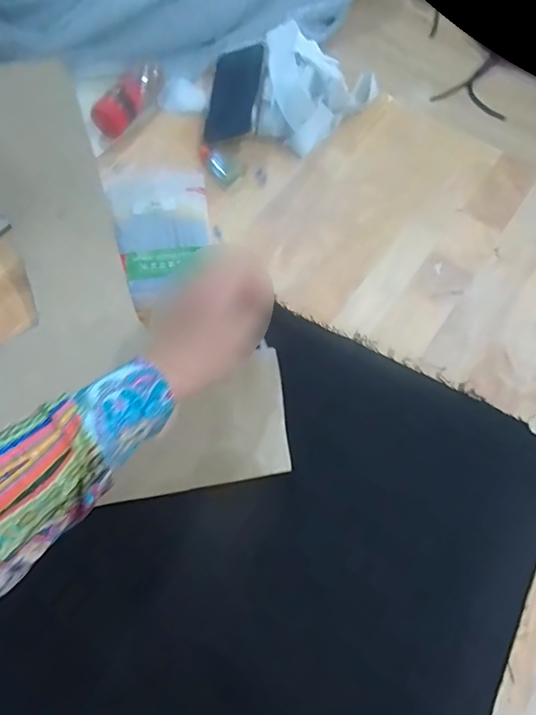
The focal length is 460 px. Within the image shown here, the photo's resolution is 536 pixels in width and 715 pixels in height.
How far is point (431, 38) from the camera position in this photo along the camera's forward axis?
0.704 meters

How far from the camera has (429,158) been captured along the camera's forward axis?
1.885ft

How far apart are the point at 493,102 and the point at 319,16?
272mm

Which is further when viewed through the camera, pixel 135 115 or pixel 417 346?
pixel 135 115

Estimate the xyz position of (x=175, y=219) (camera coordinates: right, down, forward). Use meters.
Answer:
(-0.101, -0.152, 0.507)

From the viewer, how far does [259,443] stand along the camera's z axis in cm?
38.3

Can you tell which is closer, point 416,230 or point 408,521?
point 408,521

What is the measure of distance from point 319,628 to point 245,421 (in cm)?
17.1

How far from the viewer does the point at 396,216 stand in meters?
0.538

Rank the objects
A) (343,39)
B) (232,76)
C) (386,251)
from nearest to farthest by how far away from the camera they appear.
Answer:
1. (386,251)
2. (232,76)
3. (343,39)

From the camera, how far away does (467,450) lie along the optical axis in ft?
1.346

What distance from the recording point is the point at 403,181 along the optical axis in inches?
21.91

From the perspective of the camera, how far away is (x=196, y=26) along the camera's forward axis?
24.81 inches

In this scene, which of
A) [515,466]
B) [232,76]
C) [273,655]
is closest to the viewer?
[273,655]

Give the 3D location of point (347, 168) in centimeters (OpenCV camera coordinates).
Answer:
(9.6, -23.1, 56.3)

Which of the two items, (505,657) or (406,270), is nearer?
(505,657)

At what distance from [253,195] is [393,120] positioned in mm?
225

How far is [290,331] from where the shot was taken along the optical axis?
45.0 cm

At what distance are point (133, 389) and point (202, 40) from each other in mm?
564

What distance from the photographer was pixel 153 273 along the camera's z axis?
47.5 centimetres

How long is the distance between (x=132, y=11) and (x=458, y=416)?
625mm

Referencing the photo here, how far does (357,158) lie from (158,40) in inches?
12.43

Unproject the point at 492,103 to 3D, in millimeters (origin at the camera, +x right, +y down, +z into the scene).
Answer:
(313, -354, 644)
